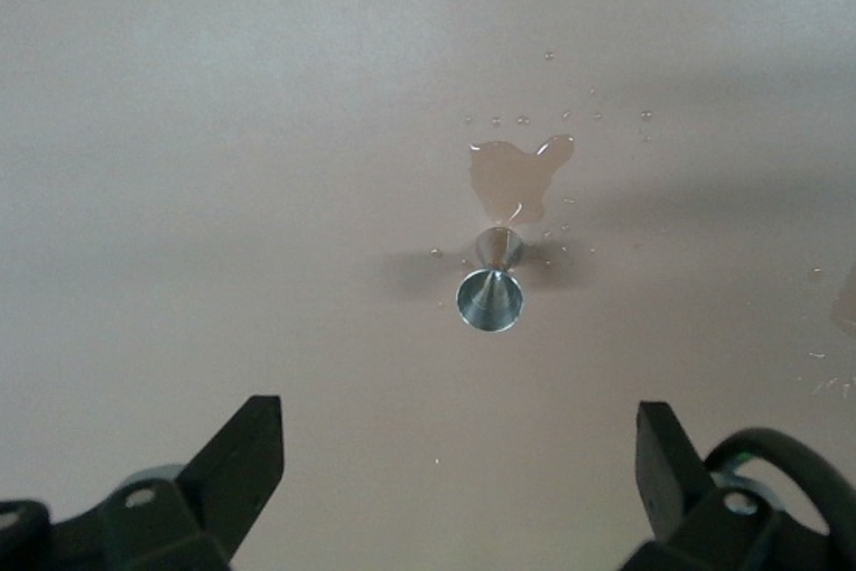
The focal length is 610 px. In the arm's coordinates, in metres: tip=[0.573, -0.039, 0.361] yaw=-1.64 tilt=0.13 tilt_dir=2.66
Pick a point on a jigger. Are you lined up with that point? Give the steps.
Jigger: pixel (491, 299)
Where the gripper would land: (507, 188)
Error right in the image ≈ -0.010 m
Error up in the image ≈ -0.063 m
Image right, in the arm's axes = (cos(yaw), sin(yaw)) = (cos(-1.64), sin(-1.64)) = (-0.069, -0.998)
Image up, in the arm's axes = (-sin(yaw), cos(yaw)) = (0.998, -0.069)
Move = error right · image right + error up · image up = -0.010 · (-0.069, -0.998) + (-0.063) · (0.998, -0.069) = (-0.062, 0.014) m
Target = tip + move = (0.573, -0.039) + (-0.062, 0.014) = (0.511, -0.025) m
Length of the move = √((-0.062)² + 0.014²) = 0.064 m
Lined up (within 0.02 m)? 0.064 ≥ 0.02, so no
